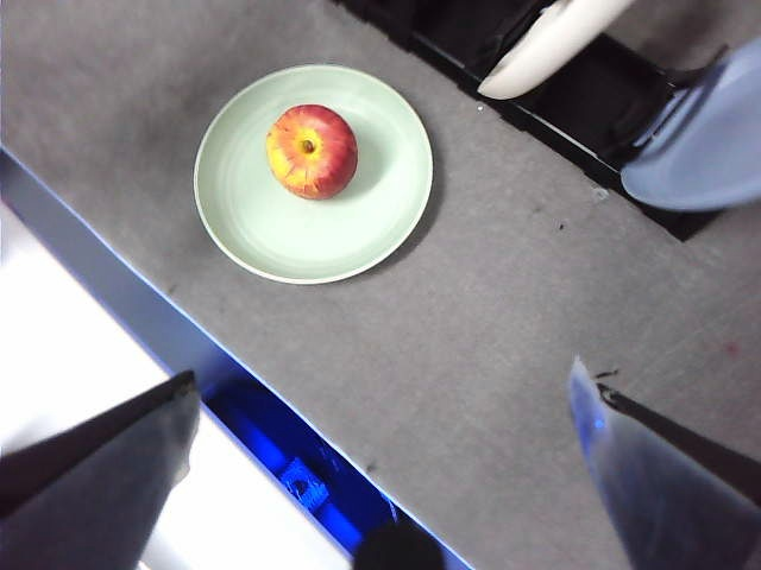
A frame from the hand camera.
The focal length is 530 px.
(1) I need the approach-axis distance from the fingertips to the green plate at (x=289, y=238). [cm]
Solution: 32.3
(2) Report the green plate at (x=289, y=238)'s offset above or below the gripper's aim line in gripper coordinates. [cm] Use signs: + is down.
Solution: 5.6
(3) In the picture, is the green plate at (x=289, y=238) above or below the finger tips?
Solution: Above
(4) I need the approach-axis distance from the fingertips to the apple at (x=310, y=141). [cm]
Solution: 30.8
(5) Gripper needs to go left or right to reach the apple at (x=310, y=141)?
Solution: left
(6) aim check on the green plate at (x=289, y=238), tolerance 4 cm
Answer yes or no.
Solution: No
